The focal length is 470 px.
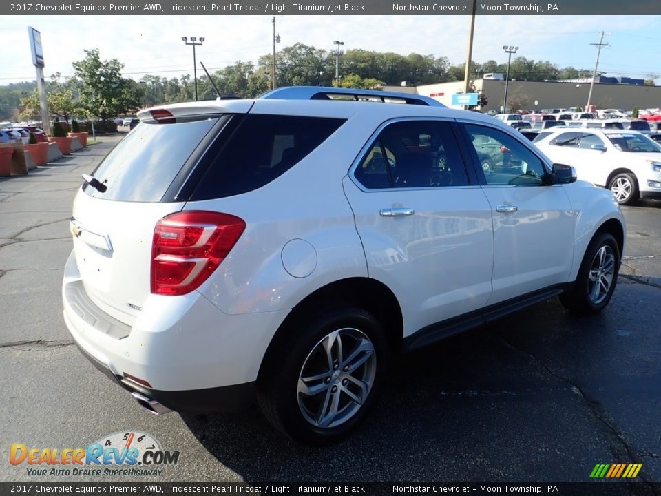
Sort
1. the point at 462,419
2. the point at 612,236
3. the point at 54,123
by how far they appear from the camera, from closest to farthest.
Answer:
the point at 462,419
the point at 612,236
the point at 54,123

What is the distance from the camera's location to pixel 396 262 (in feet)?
8.83

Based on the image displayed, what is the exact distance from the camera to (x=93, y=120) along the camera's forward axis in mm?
51188

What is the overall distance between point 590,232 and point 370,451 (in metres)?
2.91

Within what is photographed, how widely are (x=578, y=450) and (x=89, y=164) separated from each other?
2168 centimetres

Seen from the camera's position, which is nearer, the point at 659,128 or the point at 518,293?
the point at 518,293

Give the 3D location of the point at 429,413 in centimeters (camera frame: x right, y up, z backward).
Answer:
(63, -104, -295)

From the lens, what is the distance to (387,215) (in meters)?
2.65

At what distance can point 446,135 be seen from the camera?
324cm

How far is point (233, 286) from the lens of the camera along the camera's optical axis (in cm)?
212

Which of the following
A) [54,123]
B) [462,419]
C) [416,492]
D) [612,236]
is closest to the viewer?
[416,492]

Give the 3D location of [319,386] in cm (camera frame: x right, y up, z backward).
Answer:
(-6, -76, -256)

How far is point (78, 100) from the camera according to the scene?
2121 inches

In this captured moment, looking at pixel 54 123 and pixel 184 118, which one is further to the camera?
pixel 54 123

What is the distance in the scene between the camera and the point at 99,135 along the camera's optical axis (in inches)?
2047

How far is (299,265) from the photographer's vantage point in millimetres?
2270

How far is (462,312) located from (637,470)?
50.3 inches

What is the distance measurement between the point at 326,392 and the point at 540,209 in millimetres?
2239

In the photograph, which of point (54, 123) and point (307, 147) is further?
point (54, 123)

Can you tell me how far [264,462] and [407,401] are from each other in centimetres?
104

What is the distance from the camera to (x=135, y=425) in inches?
111

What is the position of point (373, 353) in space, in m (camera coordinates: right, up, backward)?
(0.25, -0.62, -2.76)

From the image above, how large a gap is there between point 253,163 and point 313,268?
593mm
